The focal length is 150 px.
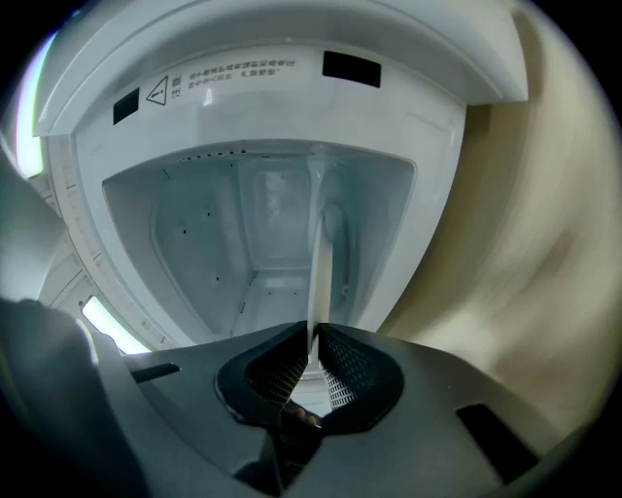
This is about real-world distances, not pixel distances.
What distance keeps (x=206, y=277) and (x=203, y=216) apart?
0.287 ft

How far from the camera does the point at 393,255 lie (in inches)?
3.29

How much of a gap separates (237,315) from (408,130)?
0.345 meters

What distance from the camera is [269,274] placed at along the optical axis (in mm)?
373

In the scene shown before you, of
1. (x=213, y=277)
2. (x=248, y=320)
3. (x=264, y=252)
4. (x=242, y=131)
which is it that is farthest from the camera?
(x=264, y=252)

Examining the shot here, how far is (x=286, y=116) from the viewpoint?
4.3 cm

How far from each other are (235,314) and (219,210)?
19.9cm

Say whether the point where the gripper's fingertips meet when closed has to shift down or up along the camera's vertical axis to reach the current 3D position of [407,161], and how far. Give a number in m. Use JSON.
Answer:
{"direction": "up", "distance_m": 0.092}

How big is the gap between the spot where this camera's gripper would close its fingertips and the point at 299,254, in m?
0.266

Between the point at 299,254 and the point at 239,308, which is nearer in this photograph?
the point at 239,308

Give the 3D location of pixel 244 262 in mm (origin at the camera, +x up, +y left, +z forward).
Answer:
(-36, 158, 325)

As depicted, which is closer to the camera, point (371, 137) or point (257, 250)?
point (371, 137)

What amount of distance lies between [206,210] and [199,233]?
0.124 ft

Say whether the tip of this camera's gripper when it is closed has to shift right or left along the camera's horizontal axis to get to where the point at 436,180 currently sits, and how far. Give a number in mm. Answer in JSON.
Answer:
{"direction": "right", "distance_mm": 72}

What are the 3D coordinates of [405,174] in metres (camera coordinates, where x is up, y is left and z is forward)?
(0.038, -0.049, 0.065)

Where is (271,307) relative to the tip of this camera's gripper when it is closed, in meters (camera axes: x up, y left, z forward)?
(-0.082, 0.082, 0.199)

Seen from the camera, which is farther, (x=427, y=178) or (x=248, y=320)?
(x=248, y=320)

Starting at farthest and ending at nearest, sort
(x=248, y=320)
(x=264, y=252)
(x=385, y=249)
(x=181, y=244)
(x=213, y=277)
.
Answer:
(x=264, y=252), (x=248, y=320), (x=213, y=277), (x=181, y=244), (x=385, y=249)

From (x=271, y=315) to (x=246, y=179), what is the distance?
28.2 centimetres

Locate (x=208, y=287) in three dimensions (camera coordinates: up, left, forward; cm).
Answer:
(-5.9, 15.0, 18.4)

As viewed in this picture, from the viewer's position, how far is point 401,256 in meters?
0.084

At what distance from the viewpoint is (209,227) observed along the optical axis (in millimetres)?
195

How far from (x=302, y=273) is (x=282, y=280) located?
0.185ft

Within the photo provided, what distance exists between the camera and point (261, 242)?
0.341m

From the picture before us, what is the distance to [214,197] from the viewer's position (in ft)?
0.655

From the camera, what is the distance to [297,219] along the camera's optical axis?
0.322 metres

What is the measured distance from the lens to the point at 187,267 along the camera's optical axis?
0.463 ft
